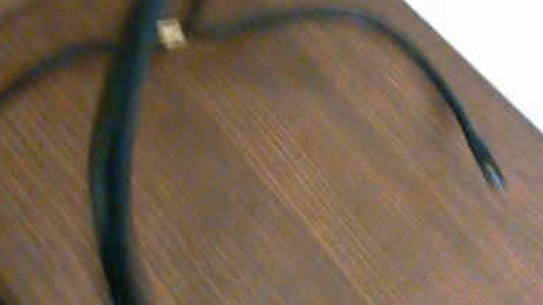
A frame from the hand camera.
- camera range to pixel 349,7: 292 millimeters
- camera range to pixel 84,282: 205 millimeters
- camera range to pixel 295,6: 287 millimeters
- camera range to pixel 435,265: 240 millimeters
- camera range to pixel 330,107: 265 millimeters
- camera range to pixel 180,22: 267 millimeters
